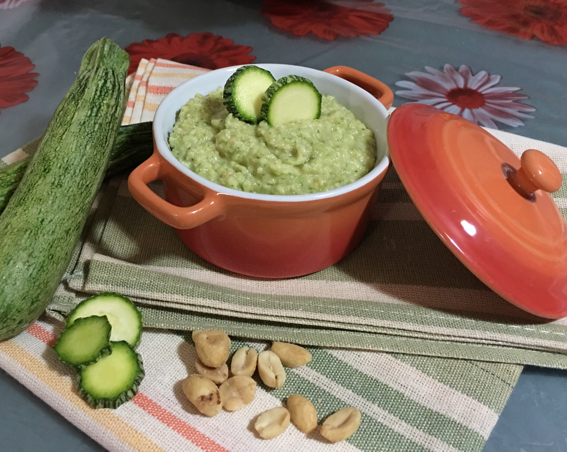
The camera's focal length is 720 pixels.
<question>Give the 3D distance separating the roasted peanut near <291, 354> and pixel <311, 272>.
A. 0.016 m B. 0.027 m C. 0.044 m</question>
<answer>C</answer>
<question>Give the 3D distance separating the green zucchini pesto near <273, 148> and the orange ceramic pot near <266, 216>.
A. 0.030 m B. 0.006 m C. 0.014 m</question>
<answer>A</answer>
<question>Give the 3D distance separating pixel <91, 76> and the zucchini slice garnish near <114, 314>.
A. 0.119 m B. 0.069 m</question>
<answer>A</answer>
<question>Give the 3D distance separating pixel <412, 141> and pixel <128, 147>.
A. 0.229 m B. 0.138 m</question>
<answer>B</answer>
